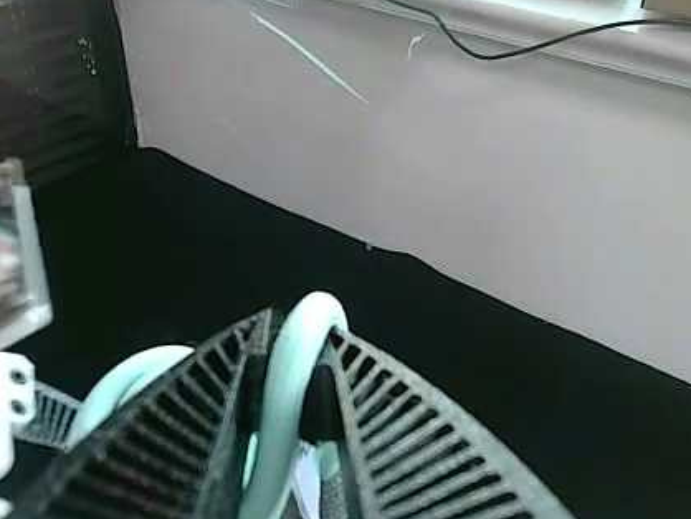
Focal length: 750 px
> If you measured from the camera, would the point at column 427, row 65 or the point at column 91, row 230 be closer?
point at column 427, row 65
> Checking: how far is the point at column 30, row 126 from my camera right now (centimetres)? Round it. Number only.
78
> Which has more distance from the camera: the point at column 323, row 319 or the point at column 171, row 53?
point at column 171, row 53
> What's the depth of the point at column 98, row 250 in this frame (centimetres)? Round it. Number only.
74
> Is distance camera to the point at column 343, row 35 smaller than 25 cm?
No
